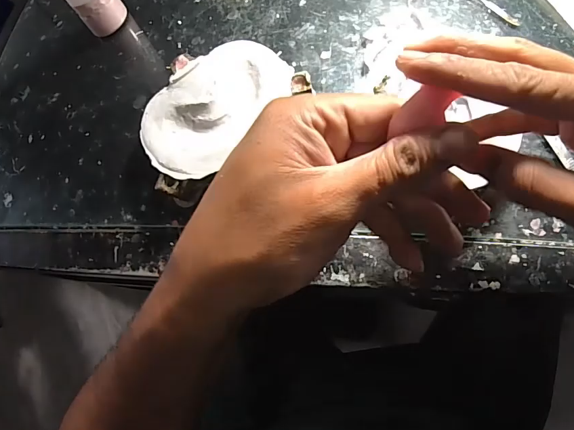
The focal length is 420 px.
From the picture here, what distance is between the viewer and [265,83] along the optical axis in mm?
264

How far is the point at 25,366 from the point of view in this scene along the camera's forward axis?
108.3cm

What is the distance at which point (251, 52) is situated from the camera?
0.892ft

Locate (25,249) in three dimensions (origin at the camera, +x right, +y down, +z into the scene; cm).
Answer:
(-22.9, 2.1, 31.0)

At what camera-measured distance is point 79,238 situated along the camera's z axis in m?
0.299

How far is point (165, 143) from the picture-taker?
26.3 centimetres

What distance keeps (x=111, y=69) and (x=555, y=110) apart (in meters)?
0.337

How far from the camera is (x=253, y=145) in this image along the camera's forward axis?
0.547 feet

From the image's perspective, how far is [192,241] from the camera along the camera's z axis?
171 mm

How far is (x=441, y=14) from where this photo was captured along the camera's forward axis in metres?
0.289

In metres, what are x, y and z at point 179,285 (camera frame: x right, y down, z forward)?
(-0.046, 0.028, 0.171)

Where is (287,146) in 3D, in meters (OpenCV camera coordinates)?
(0.000, -0.027, 0.161)

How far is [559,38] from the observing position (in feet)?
0.885
